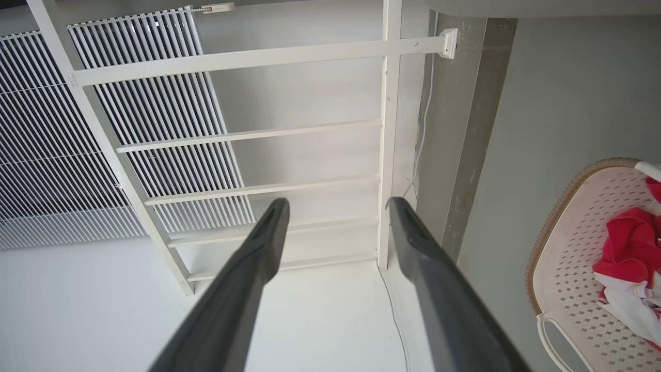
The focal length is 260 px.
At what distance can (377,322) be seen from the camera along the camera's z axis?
1064 mm

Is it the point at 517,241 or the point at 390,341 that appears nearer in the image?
the point at 517,241

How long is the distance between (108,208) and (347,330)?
46.22 inches

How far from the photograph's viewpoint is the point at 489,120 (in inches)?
25.56

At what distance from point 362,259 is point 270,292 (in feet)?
1.375

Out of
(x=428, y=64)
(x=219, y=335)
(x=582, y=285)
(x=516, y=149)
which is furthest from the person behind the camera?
(x=428, y=64)

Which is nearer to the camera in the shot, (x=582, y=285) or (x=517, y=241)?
(x=582, y=285)

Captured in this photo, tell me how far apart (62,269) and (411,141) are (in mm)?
1752

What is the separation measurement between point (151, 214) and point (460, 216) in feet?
3.548

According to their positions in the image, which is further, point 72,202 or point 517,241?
point 72,202

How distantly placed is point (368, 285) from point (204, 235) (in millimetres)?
746

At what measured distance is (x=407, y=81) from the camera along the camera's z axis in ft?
3.056

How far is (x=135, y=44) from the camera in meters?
0.702

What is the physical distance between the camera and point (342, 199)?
1189 millimetres

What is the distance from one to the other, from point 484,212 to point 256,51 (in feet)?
2.556

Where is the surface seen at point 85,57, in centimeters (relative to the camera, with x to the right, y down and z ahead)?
(-70.3, -36.9, 69.3)

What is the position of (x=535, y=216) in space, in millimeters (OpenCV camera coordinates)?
(460, 68, 560)

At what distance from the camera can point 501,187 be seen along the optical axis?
2.163 ft

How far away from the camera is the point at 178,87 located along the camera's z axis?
2.459ft

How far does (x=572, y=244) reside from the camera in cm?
37.5

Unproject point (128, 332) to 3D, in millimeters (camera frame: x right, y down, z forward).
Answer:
(-885, 641, 1073)

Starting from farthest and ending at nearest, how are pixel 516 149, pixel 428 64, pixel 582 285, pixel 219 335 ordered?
pixel 428 64 > pixel 516 149 > pixel 582 285 > pixel 219 335

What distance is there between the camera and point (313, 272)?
43.72 inches
